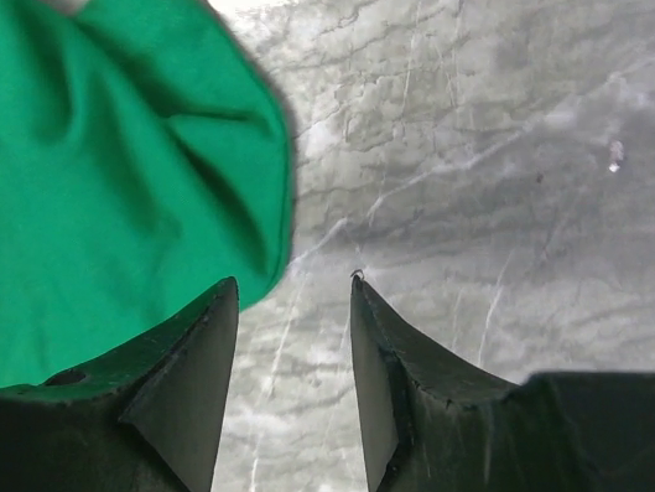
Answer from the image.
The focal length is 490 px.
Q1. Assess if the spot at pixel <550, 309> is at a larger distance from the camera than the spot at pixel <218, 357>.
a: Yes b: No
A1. a

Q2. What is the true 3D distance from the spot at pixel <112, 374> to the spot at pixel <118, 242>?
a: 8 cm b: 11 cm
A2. b

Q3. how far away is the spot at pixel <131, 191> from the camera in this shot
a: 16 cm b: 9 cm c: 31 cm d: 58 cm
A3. a

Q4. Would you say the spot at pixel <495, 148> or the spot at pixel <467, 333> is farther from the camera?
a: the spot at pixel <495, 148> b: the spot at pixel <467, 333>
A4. b

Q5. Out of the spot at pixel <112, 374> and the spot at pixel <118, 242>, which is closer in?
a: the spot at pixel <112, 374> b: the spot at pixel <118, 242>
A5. a

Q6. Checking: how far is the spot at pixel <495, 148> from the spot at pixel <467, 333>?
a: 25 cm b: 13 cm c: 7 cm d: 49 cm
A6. c

